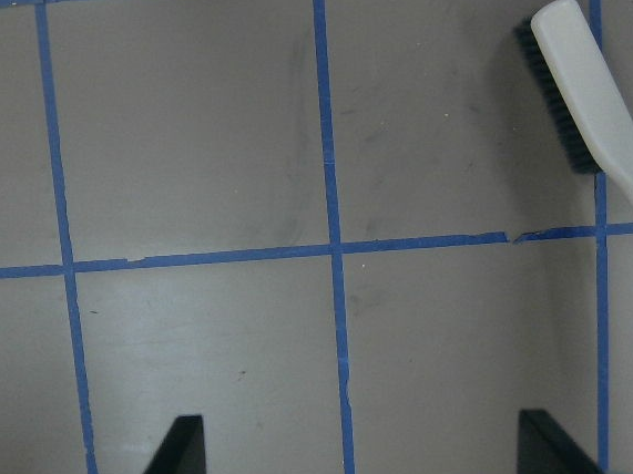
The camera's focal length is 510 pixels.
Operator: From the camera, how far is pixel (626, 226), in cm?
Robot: The camera is 45.1 cm from pixel (626, 226).
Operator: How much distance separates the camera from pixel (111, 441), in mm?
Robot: Close to 489 mm.
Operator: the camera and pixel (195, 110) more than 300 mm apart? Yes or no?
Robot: yes
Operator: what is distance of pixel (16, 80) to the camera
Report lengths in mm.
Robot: Depth: 452 mm.
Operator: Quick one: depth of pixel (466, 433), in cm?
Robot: 47.7 cm or so.
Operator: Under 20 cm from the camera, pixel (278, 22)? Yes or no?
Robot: no
